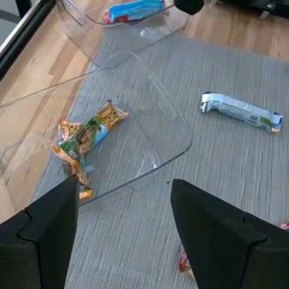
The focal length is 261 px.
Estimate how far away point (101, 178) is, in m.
0.413
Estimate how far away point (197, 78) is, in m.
0.480
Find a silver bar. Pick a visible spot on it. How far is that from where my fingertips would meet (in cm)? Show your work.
Where the fingertips would meet: pixel (130, 191), depth ≈ 11.0 cm
Silver bar: pixel (242, 111), depth ≈ 44.2 cm
Forward = object depth - fingertip depth = 44.2 - 11.0 = 33.2 cm
Right of the fingertips ≈ 22.2 cm
Down from the fingertips ≈ -7.9 cm
Distance = √(forward² + right² + down²) = √(33.2² + 22.2² + (-7.9)²) = 40.7 cm
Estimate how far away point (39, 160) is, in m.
0.413
